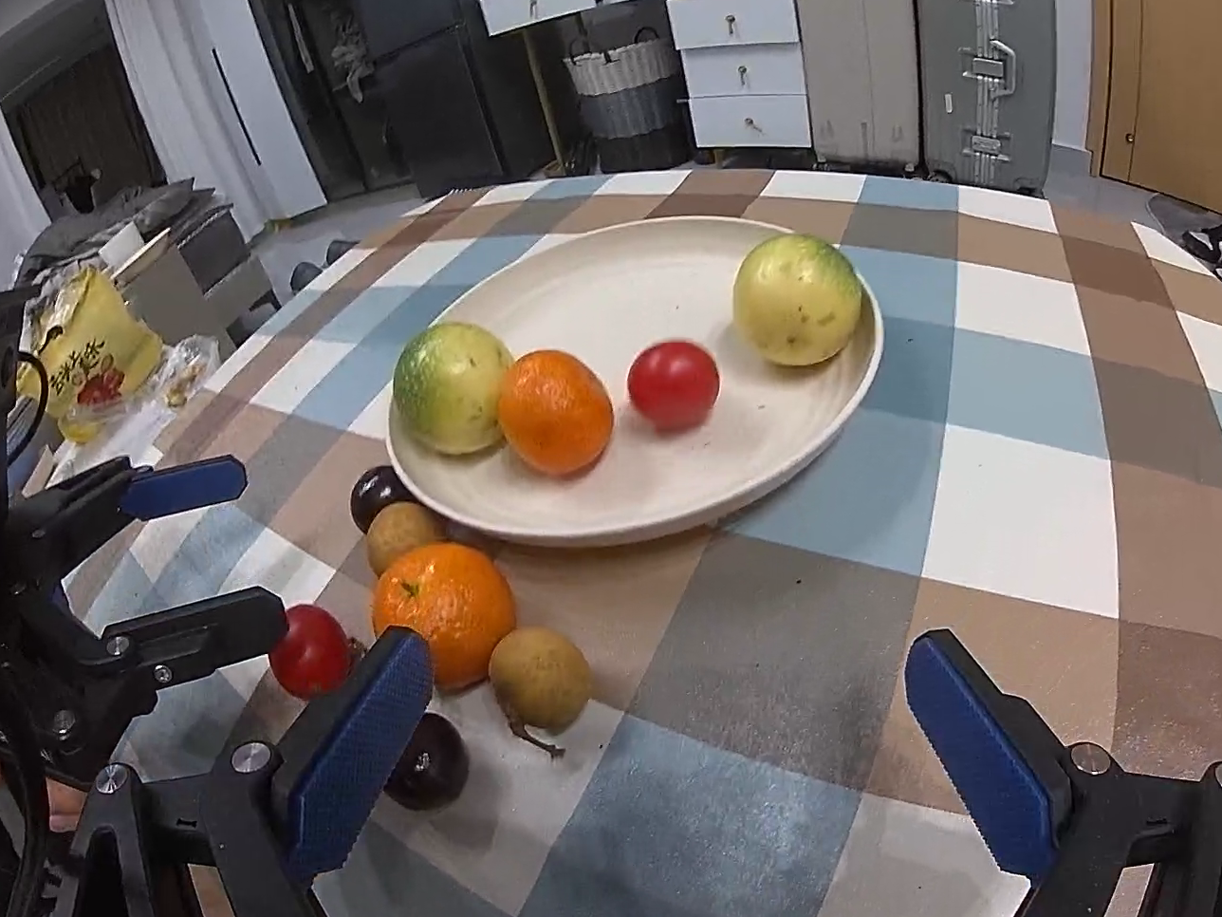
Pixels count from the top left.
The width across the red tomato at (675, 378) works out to 33 millimeters.
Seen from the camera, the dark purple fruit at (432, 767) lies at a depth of 132 millimeters.
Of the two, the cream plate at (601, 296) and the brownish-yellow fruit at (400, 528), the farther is the cream plate.
